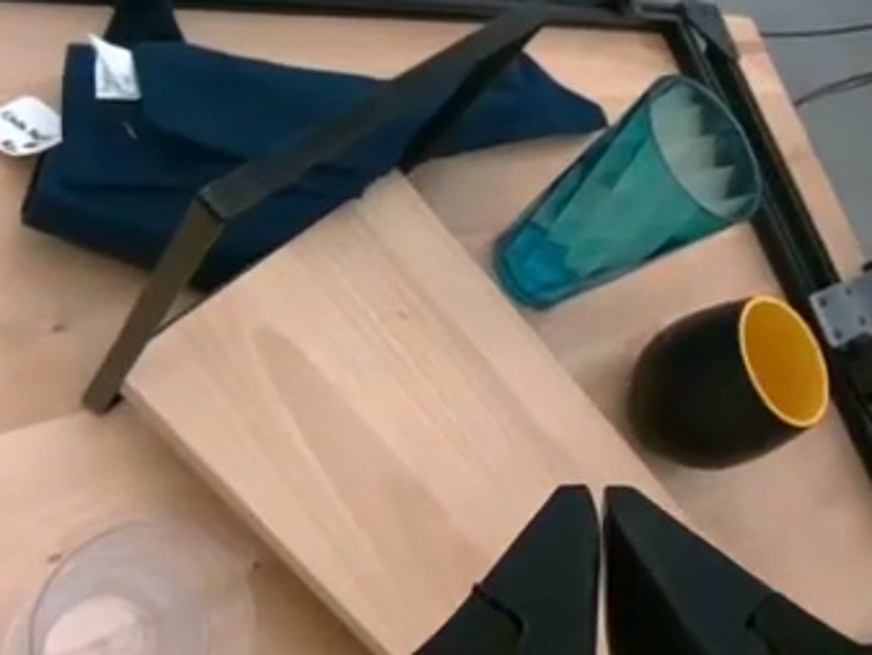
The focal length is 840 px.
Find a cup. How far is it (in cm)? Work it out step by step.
Pixel: (728, 397)
Opposite edges: (628, 417), (822, 352)
Size in pixels = √((822 - 628)² + (417 - 352)²) = 205 px
True size ≈ 13.5 cm
Distance = focal length · true size / size in pixels = 840 · 13.5 / 205 = 55.3 cm
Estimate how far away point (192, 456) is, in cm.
34.7
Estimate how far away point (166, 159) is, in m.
0.367
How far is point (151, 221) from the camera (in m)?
0.361
